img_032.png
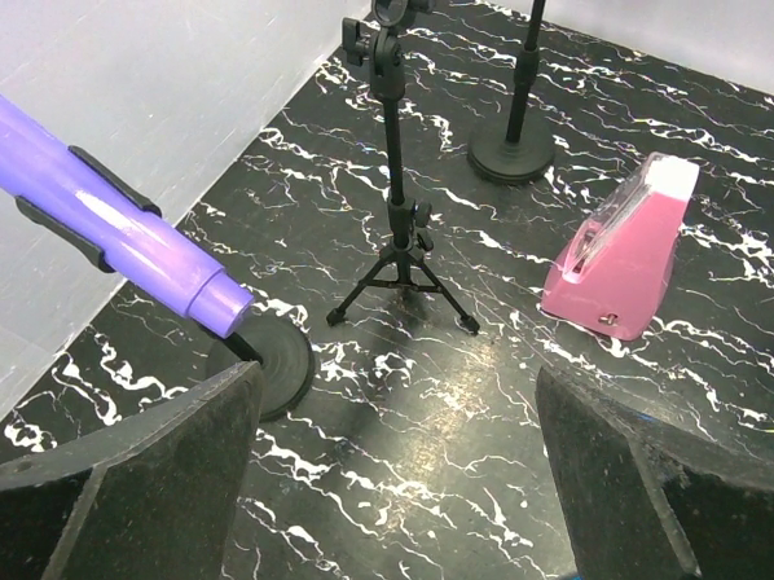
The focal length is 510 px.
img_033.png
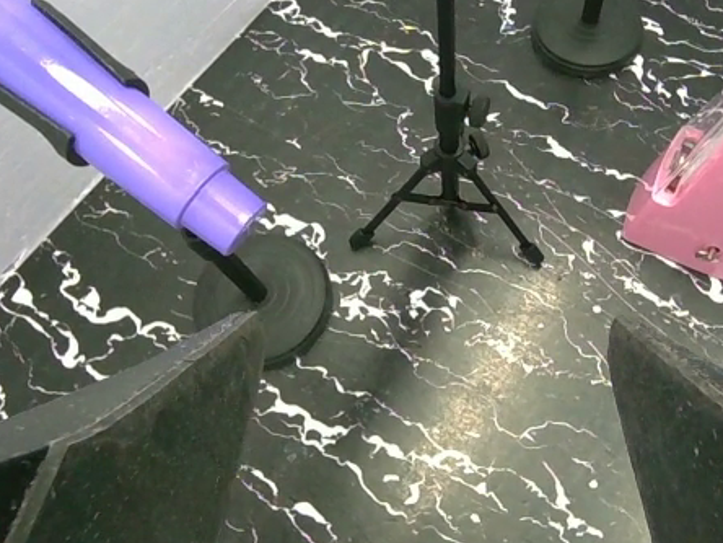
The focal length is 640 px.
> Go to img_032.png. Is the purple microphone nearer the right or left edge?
left
